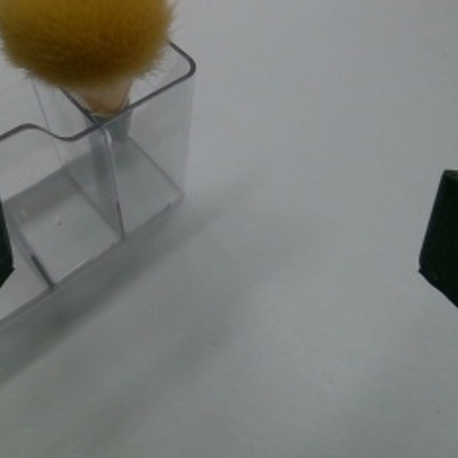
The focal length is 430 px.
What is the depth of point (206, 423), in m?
0.18
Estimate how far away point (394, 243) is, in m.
0.22
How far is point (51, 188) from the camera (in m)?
0.23
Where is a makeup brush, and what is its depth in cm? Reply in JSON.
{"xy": [83, 36], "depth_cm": 7.1}
